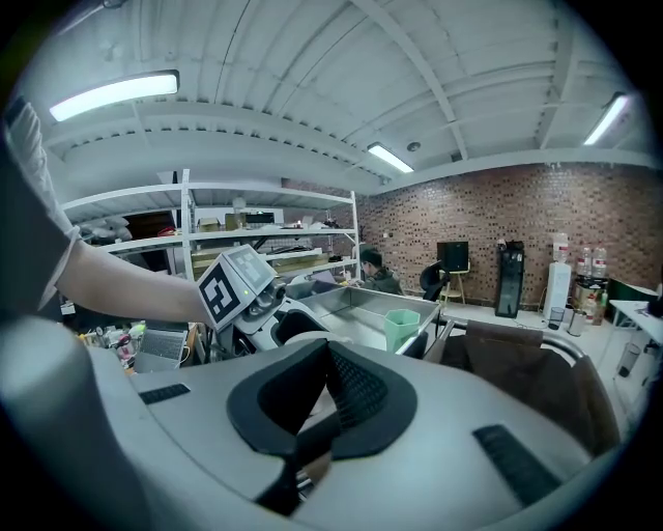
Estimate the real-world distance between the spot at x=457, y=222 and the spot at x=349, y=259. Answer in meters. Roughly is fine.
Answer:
From the spot at x=457, y=222 to the spot at x=349, y=259 it is 2.29 m.
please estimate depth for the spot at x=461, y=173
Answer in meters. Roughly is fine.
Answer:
The z-distance from the camera to the spot at x=461, y=173 is 2.12 m.
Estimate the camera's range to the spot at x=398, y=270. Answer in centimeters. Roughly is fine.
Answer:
The spot at x=398, y=270 lies at roughly 346 cm from the camera.
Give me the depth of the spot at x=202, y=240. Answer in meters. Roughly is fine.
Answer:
From where the picture was taken, the spot at x=202, y=240 is about 1.08 m away.
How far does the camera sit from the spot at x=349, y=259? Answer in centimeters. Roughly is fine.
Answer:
The spot at x=349, y=259 sits 207 cm from the camera.
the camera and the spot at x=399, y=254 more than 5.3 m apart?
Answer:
No
